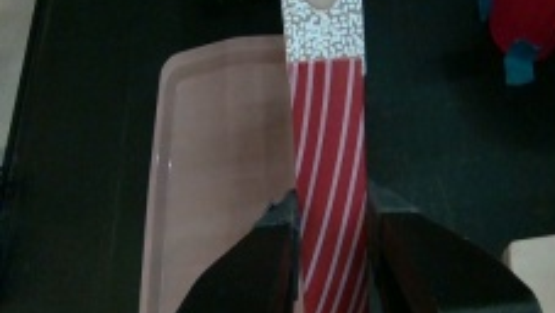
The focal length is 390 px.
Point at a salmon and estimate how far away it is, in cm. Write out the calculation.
Pixel: (326, 118)
Opposite edges: (294, 108), (363, 104)
Size in the image = √((363 − 294)² + (108 − 104)²) = 69 px
Actual size ≈ 2.1 cm
Depth = focal length × actual size ÷ size in the image = 390 × 2.1 ÷ 69 = 11.9 cm
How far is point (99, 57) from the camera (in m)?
0.36
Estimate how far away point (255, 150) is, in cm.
31.8
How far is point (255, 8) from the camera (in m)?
0.37
